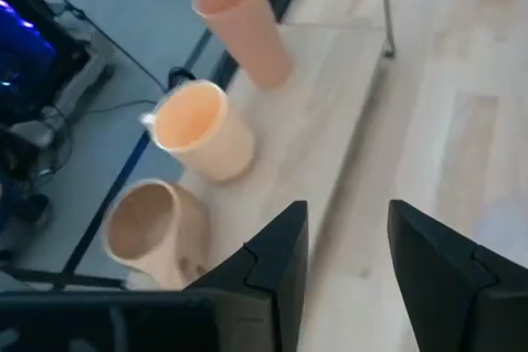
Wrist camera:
After mirroring the image top-to-bottom, which would appear higher, the pale orange cup seen at (197, 124) or the tan handled mug seen at (155, 231)?
a: the pale orange cup b: the tan handled mug
b
Assuming x increases rightward, does the tan handled mug seen at (155, 231) have a larger x-coordinate than the image's centre pixel?
a: no b: yes
a
Would nudging the camera leftward bring the tan handled mug seen at (155, 231) closer to the middle of the view?
a: no b: yes
b
